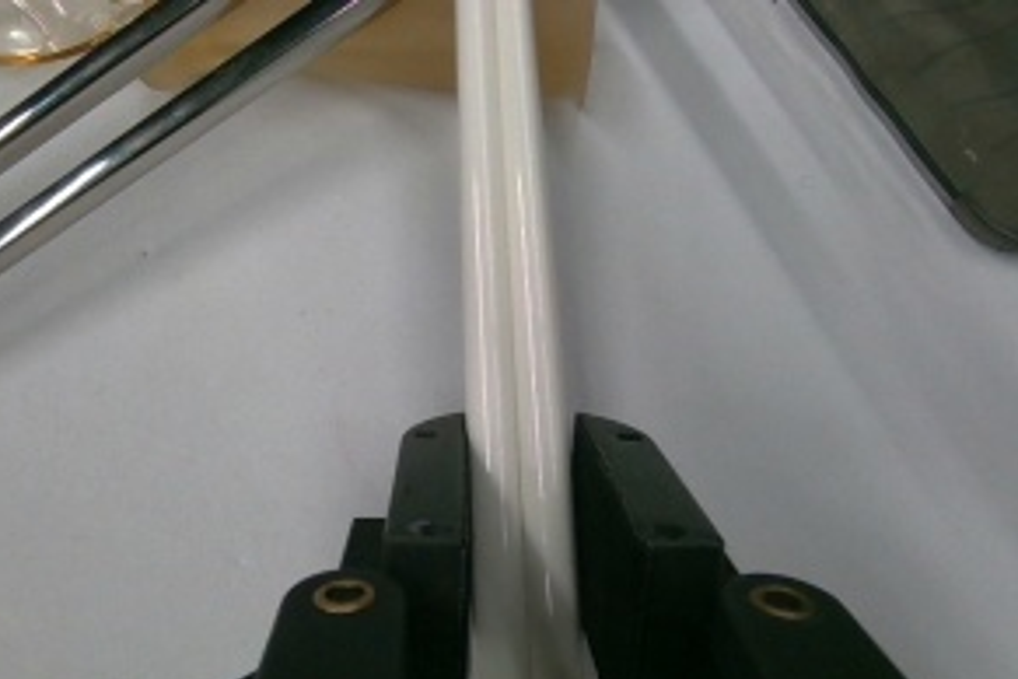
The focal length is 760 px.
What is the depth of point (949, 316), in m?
0.121
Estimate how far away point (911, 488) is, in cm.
11.2
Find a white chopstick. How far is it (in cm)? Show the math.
Position in the image: (502, 358)
Opposite edges: (471, 422), (565, 418)
Size in pixels = √((565 − 471)² + (422 − 418)²) = 94 px
Physical size ≈ 1.2 cm
Distance from the camera = focal length × physical size / size in pixels = 760 × 1.2 / 94 = 9.7 cm
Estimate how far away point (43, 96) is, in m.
0.120
